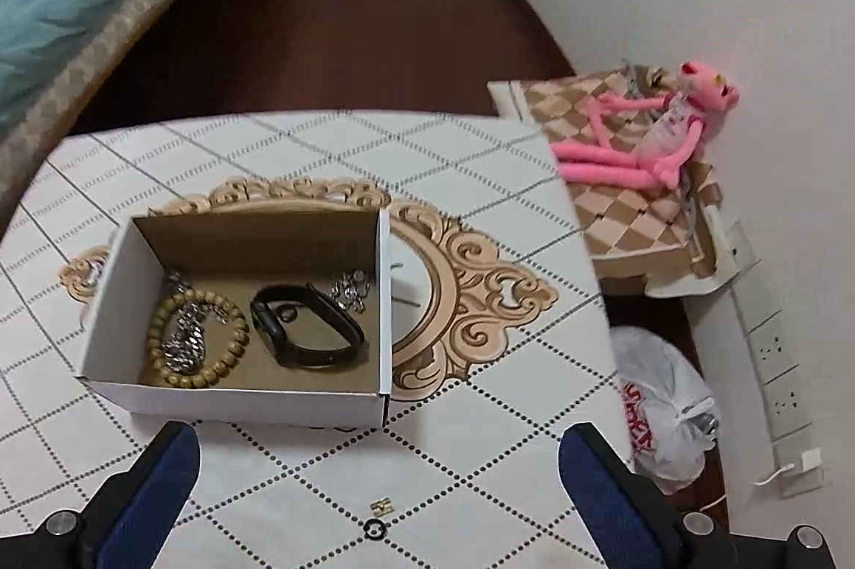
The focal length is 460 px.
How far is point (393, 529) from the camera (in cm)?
24.6
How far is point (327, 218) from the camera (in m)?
0.281
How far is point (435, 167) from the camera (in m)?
0.395
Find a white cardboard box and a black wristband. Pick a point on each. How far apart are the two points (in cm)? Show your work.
White cardboard box: at (317, 398), depth ≈ 22.3 cm
Black wristband: at (322, 305), depth ≈ 30.4 cm
Offset across the image ≈ 4.6 cm
Depth offset = 30.4 - 22.3 = 8.1 cm
Total distance = √(offset across the image² + depth offset²) = √(4.6² + 8.1²) = 9.3 cm
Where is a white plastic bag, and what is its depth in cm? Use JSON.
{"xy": [666, 395], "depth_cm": 56.6}
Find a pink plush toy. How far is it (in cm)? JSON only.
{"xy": [658, 158], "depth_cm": 62.6}
